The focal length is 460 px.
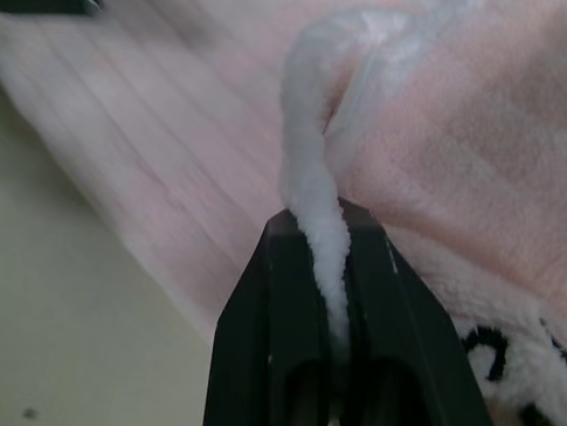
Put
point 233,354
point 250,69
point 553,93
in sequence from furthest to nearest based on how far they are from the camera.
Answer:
point 250,69 → point 553,93 → point 233,354

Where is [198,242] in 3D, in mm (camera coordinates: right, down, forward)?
(-22, 8, 122)

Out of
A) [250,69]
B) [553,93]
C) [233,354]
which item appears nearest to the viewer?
[233,354]

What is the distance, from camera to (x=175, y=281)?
0.121 meters

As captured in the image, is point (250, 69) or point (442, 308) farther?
point (250, 69)

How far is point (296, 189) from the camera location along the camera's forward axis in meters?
0.081

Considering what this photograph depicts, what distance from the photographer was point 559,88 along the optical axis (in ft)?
0.299

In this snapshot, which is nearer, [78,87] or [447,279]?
[447,279]

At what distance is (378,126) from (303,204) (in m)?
0.033

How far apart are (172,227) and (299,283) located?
70 mm

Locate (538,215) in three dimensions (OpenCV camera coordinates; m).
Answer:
(0.046, 0.000, 0.084)

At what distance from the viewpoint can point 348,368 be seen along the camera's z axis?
0.065 metres

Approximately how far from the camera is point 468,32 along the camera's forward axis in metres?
0.099

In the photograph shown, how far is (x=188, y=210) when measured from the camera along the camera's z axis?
0.419 feet

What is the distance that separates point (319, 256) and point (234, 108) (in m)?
0.084

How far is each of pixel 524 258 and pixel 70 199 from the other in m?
0.124

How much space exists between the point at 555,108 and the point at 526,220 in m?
0.025

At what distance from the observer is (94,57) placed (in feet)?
0.522

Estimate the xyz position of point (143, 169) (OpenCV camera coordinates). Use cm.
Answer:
(-4.3, -1.3, 14.0)

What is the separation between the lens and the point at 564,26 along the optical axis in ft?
0.303

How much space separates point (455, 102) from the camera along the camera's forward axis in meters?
0.097

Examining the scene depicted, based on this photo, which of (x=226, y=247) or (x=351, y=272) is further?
(x=226, y=247)

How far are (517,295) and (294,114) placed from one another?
58 mm
